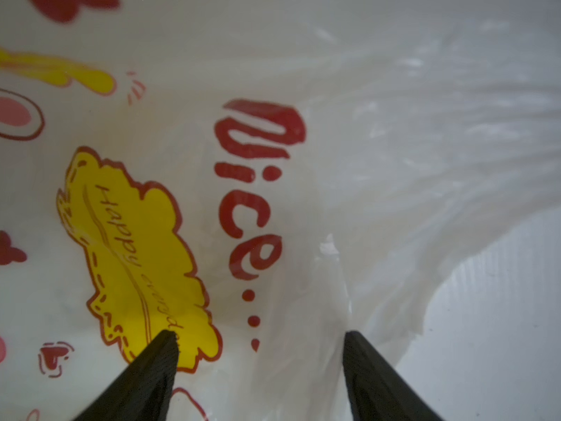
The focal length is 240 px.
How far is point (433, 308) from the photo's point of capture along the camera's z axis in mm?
125

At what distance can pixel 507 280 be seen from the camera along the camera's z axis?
12.4 cm

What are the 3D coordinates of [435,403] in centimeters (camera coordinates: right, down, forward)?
(8.5, 10.0, 13.8)

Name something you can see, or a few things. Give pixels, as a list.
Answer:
- bag (398, 127)

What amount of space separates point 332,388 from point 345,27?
157mm

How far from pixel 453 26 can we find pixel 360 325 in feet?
0.42

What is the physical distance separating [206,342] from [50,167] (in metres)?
0.11

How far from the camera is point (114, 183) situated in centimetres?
9.7

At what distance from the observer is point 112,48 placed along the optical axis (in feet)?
0.29

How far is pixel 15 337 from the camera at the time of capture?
109mm

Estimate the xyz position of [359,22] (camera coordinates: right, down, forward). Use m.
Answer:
(0.030, -0.069, 0.095)

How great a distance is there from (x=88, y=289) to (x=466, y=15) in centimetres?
19.9

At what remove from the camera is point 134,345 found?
0.12 m

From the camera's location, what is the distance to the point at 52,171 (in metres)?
0.10

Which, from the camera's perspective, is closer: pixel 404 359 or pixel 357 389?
pixel 357 389

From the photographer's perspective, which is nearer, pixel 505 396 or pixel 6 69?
pixel 6 69

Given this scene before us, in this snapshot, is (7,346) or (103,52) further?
(7,346)

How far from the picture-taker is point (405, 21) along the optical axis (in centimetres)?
9.6
